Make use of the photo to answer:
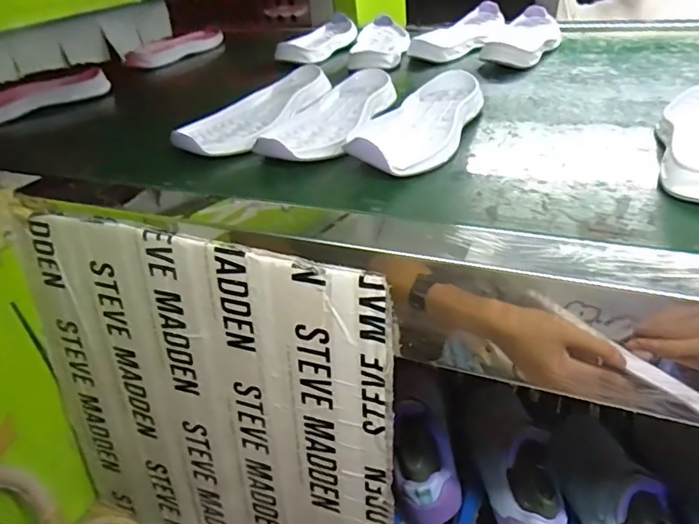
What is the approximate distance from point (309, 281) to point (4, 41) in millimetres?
350

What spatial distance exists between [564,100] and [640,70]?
0.151 metres

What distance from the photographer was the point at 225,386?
419 mm

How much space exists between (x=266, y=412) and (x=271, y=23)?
969 millimetres

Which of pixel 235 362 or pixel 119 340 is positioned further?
pixel 119 340

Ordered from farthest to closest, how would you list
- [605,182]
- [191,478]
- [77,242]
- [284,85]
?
[284,85] → [191,478] → [77,242] → [605,182]

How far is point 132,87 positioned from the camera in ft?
2.570

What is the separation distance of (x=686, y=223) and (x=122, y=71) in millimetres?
777

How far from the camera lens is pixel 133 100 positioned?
77.6 cm

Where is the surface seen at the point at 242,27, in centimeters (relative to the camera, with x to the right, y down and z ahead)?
(-22.1, -48.9, 109.7)

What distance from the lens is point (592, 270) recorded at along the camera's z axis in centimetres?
27.2

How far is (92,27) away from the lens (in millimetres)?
534

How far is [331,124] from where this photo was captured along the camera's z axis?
0.521 m

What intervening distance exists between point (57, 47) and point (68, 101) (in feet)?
0.812

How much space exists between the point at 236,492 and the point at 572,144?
0.430 m

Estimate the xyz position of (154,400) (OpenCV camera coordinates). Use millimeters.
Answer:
(-172, 123, 472)

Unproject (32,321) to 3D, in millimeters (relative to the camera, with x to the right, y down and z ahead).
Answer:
(-292, 55, 498)

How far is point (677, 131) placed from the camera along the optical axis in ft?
1.247

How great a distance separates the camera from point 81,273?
1.449 ft

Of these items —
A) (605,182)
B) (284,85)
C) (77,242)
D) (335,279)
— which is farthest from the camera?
(284,85)

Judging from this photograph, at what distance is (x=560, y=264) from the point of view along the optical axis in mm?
279

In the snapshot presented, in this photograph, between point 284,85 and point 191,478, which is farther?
point 284,85

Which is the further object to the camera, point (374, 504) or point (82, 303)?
point (82, 303)
